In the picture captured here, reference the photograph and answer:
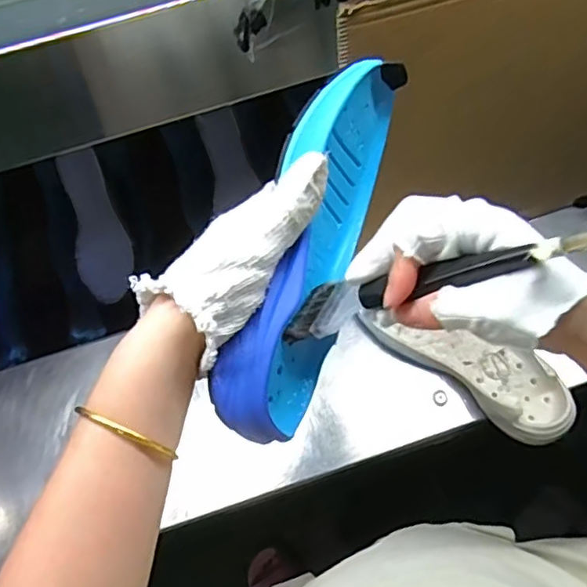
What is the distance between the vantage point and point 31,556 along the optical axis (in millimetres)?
285

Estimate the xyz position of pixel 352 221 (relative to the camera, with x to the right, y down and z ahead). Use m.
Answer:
(0.041, -0.050, 0.414)

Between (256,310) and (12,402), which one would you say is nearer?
(256,310)

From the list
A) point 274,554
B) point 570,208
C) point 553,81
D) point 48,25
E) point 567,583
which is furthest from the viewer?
point 274,554

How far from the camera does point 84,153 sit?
80.4 centimetres

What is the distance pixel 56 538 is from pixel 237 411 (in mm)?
106

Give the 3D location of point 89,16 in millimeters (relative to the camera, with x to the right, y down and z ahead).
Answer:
(-122, -166, 364)

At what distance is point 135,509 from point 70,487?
3.5 centimetres

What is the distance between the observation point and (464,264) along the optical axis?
0.31 metres

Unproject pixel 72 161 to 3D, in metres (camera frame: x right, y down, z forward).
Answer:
(-0.294, -0.175, 0.803)

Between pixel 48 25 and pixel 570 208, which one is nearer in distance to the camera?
pixel 48 25

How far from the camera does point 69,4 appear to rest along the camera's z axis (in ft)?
1.20

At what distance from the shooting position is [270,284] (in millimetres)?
336

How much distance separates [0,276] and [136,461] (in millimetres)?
623

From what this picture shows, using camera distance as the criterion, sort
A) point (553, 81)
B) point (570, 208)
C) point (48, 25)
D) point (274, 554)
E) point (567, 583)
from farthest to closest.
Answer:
1. point (274, 554)
2. point (570, 208)
3. point (553, 81)
4. point (48, 25)
5. point (567, 583)

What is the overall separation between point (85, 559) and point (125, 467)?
0.05 metres

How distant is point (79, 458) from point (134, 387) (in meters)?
0.04

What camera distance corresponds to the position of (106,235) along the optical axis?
2.643ft

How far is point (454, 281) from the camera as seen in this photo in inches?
12.23

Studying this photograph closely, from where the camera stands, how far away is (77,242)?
80.0 cm

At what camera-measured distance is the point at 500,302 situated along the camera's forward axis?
286 millimetres

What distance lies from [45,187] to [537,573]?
0.75 meters

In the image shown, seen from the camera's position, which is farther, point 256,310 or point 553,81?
point 553,81
